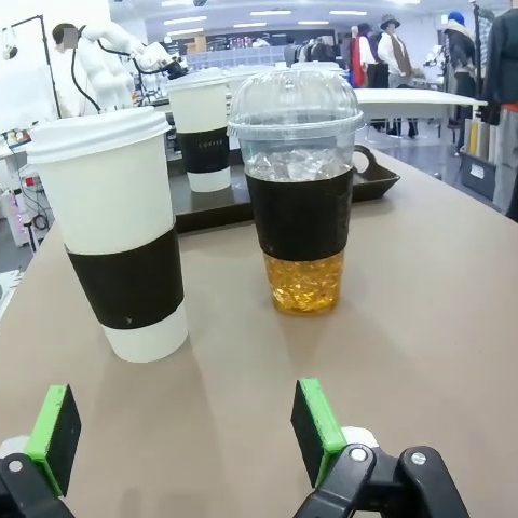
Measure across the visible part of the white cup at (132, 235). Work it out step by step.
True span ≈ 7.1 cm
Endpoints: (64, 244), (175, 231)
Span in pixels = √((175 − 64)² + (244 − 231)²) = 112 px
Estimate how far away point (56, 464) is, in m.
0.091
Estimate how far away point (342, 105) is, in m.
0.217
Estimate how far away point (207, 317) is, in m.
0.310
